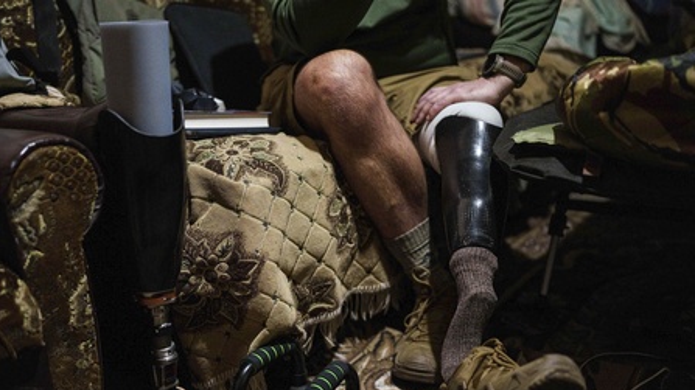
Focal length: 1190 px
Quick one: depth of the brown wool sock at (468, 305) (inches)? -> Roughly 77.1in.
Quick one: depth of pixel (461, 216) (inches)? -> Roughly 80.6in.
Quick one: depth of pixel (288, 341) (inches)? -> Roughly 81.7in.
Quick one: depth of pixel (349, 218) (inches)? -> Roughly 87.3in.
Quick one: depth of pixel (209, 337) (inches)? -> Roughly 80.7in.
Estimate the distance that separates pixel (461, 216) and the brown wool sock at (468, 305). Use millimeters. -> Roughly 173mm.
